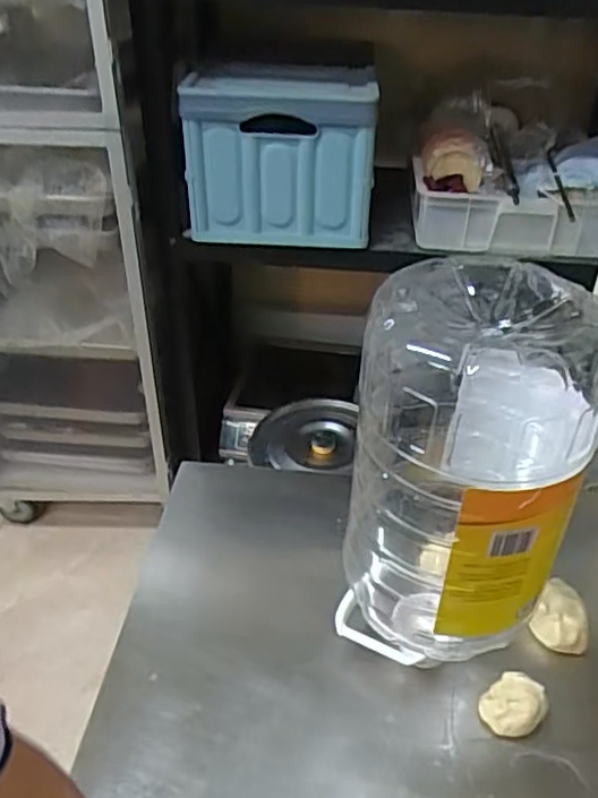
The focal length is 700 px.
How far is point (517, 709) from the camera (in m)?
0.549
